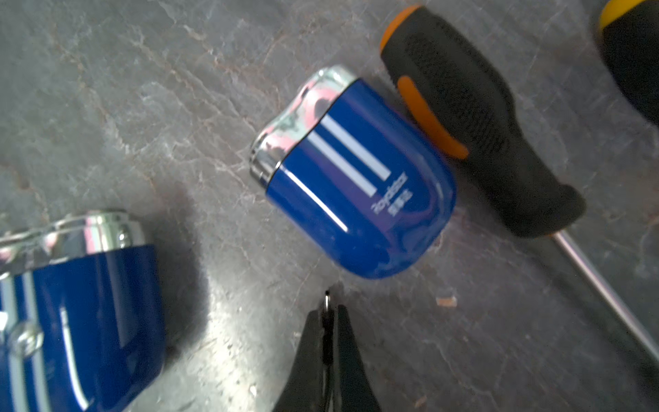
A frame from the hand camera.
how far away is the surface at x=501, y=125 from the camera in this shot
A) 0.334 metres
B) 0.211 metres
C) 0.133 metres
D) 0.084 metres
D)
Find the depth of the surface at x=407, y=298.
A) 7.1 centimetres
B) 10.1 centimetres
B)
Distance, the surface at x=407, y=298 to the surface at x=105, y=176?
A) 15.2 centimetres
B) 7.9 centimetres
A)
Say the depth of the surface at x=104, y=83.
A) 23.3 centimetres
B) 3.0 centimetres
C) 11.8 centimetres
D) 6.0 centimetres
C)
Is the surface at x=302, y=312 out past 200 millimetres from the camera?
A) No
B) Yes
A)
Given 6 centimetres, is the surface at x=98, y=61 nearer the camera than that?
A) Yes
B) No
B)
